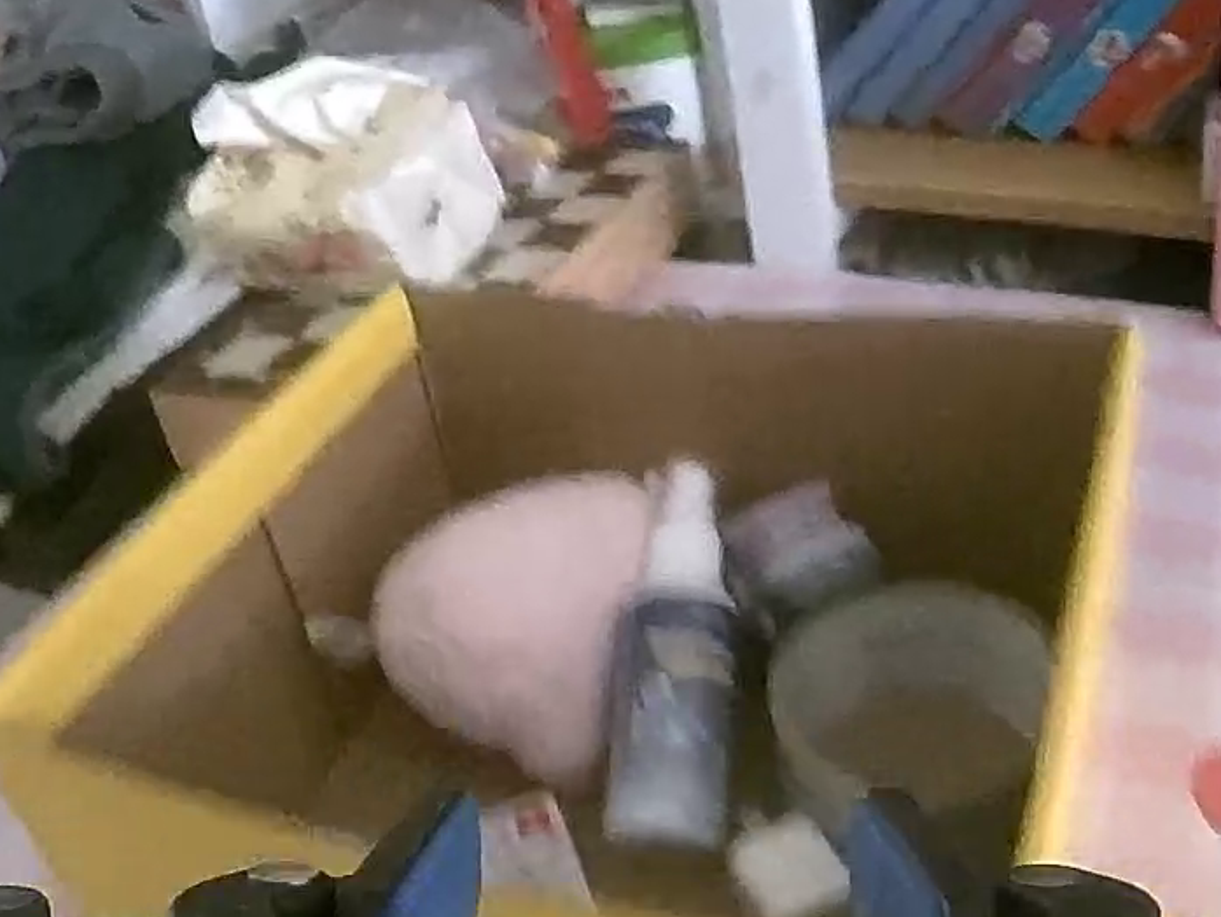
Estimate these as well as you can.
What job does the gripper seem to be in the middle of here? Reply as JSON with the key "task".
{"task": "picking up or putting away items in a box"}
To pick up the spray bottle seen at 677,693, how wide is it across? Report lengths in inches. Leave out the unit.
1.4
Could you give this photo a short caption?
A gripper with blue fingertips hovers over an open, yellow-edged box holding a soft pink object, a bottle and other odds and ends.
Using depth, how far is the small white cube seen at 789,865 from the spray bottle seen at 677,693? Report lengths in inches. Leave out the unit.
2.3
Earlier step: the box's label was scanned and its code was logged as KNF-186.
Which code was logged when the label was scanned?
KNF-186
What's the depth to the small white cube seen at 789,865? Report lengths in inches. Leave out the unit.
12.8
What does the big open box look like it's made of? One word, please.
Cardboard
